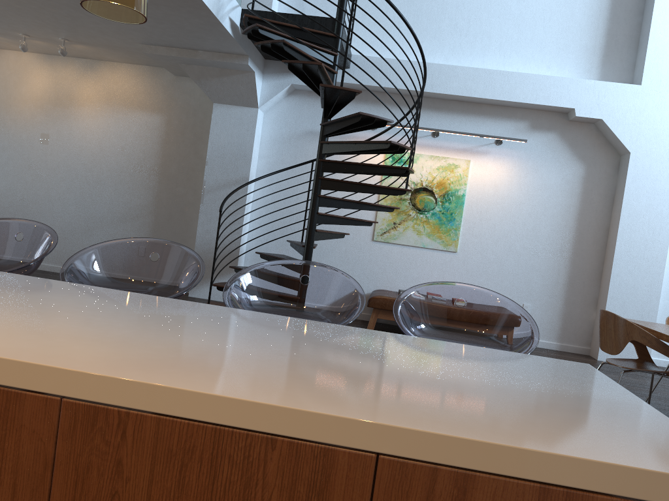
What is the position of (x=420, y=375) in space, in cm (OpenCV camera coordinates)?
(20, 29, 133)

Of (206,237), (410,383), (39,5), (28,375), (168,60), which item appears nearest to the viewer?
(28,375)

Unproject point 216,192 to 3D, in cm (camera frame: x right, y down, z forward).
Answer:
(-153, -75, 752)

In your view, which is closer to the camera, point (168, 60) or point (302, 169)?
point (168, 60)

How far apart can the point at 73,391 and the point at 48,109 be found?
8.18 m

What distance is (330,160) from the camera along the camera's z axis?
19.9ft

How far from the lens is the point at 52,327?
1.30 metres

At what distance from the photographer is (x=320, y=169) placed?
6141 mm

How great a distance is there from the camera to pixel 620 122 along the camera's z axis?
274 inches

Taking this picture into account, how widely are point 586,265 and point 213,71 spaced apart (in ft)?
17.3

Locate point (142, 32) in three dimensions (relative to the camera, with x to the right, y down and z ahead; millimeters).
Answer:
(-2098, -2392, 6340)

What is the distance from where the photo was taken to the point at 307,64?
520 centimetres

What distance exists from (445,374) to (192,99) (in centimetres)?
721

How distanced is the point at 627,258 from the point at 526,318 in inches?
220

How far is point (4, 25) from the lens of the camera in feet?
22.5

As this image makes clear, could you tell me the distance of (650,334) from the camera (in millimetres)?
4039

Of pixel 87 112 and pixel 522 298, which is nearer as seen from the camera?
pixel 522 298

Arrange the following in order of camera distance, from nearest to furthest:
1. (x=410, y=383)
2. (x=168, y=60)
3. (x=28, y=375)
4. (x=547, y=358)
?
1. (x=28, y=375)
2. (x=410, y=383)
3. (x=547, y=358)
4. (x=168, y=60)

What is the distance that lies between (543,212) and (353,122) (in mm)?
3227

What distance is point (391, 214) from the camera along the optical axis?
24.8 feet

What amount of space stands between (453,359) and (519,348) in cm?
61

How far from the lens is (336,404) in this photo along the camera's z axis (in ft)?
3.35

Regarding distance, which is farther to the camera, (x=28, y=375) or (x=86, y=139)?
(x=86, y=139)
